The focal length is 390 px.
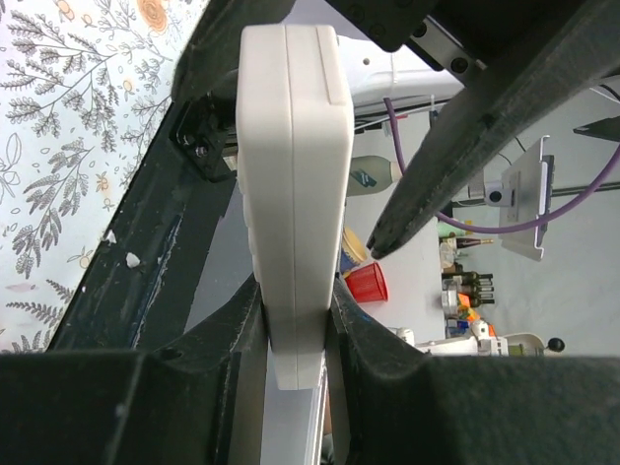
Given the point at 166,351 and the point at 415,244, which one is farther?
the point at 415,244

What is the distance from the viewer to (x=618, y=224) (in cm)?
240.5

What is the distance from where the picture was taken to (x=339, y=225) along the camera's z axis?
3.19 inches

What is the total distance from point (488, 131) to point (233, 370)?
77 millimetres

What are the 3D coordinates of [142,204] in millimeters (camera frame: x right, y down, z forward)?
(-150, -25, 341)

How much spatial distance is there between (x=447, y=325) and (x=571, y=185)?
1208mm

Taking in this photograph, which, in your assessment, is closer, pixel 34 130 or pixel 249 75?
pixel 249 75

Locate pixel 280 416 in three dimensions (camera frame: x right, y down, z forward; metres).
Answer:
(-0.043, 0.270, 0.561)

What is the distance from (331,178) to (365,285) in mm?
2283

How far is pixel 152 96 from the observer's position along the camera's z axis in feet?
1.187

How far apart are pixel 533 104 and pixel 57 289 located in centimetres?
28.5

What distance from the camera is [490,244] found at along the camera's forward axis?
2568 mm

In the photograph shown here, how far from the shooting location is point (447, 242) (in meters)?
2.544

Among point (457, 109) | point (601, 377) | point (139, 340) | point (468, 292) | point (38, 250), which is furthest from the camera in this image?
point (468, 292)

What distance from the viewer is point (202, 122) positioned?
42.3cm

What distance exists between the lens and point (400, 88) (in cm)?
40.6

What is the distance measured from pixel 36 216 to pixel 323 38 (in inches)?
9.96

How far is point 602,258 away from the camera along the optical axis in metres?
2.354

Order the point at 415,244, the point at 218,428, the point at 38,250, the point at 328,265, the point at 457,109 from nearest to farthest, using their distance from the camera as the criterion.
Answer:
the point at 218,428
the point at 328,265
the point at 457,109
the point at 38,250
the point at 415,244

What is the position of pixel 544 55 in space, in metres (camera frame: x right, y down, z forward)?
(0.054, -0.040, 0.089)

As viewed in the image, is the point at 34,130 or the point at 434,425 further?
the point at 34,130

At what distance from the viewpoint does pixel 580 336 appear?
2.242 m

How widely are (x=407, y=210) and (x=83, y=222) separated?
0.866 feet
